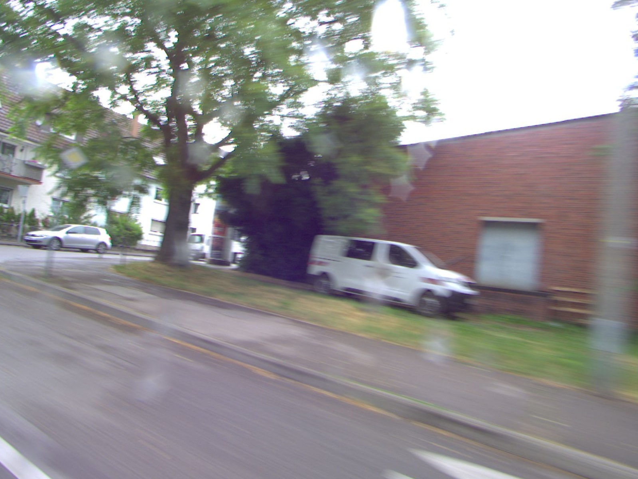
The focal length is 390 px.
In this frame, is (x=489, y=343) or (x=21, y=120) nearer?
(x=489, y=343)

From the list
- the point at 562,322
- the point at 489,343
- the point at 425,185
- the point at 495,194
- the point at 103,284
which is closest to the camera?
the point at 489,343

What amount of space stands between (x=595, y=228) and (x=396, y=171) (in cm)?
642

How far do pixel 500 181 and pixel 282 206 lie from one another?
8.00m

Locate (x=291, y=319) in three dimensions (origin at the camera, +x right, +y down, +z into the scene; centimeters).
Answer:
(-61, 171, 869)

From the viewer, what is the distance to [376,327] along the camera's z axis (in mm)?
8332

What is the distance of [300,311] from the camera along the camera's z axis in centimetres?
941

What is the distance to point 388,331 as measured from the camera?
8.20 meters

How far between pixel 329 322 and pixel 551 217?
27.7 ft

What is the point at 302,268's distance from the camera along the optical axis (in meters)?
16.3

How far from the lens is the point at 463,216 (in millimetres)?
13856

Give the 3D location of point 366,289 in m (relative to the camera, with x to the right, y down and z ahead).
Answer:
(1.35, 1.40, 11.32)

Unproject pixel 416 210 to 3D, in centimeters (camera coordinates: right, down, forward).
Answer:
(361, -104, 1468)

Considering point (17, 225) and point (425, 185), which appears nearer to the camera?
point (425, 185)

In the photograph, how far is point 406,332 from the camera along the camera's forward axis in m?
8.06

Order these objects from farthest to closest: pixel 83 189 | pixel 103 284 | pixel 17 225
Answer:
pixel 17 225 → pixel 83 189 → pixel 103 284

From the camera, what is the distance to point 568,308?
11995 millimetres

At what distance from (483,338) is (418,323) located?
5.38 feet

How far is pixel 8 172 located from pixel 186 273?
60.7ft

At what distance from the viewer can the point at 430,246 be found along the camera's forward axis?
563 inches

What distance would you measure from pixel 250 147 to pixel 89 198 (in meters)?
6.96

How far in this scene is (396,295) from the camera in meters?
10.8

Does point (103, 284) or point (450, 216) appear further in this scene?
point (450, 216)
